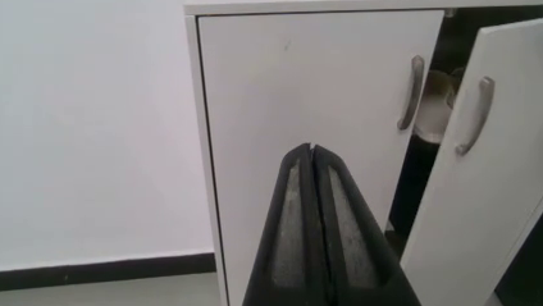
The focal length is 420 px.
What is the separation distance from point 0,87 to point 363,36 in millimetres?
602

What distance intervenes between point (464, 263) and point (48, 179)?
77.4 centimetres

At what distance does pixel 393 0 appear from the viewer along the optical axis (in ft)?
1.298

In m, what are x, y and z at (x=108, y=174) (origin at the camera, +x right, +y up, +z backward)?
(-0.320, -0.043, -0.824)

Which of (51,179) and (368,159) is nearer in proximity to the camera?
(368,159)

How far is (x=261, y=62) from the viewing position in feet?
1.349

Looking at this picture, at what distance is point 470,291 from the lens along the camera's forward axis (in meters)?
0.758

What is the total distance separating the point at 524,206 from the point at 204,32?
0.534 meters

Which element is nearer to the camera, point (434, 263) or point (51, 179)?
point (434, 263)

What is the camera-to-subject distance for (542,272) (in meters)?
0.829

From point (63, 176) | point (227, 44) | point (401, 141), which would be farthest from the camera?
point (63, 176)

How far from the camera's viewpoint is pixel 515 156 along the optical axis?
1.756ft

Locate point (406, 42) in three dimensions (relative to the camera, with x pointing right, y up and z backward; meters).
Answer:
(0.135, 0.110, -0.426)

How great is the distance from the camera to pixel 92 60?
0.686m

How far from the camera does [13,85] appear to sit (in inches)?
27.39

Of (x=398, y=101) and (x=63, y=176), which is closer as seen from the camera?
(x=398, y=101)

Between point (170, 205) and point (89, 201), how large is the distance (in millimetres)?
163

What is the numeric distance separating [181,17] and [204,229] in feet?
1.566

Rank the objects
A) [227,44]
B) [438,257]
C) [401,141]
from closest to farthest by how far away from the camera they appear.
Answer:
[227,44] < [401,141] < [438,257]

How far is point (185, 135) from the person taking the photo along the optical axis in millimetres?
789

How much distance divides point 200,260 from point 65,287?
0.326m

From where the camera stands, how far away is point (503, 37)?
0.405 metres

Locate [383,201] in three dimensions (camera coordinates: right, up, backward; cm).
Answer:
(15.1, -6.6, -56.6)
